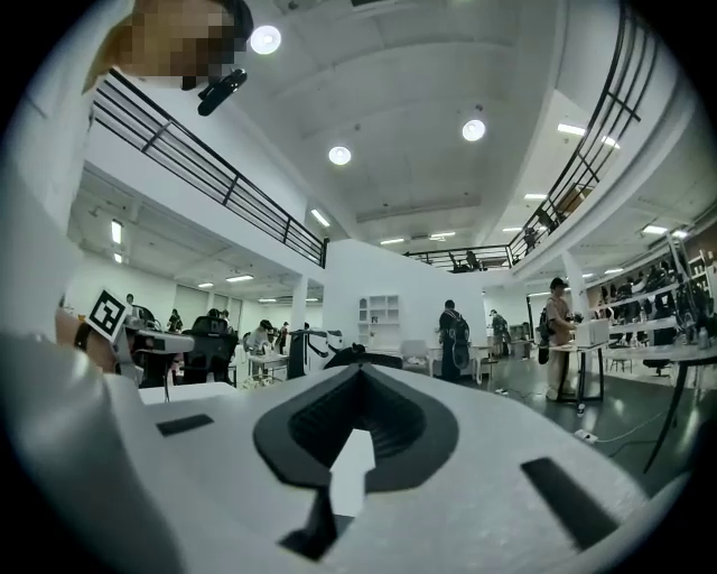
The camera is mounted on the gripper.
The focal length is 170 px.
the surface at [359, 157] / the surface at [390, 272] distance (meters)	3.65
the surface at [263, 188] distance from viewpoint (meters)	3.25
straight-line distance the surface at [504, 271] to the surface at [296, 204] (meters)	6.60
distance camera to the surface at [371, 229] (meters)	8.01
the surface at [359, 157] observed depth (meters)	4.42
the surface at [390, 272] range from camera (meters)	4.05
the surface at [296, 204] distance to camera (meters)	4.34
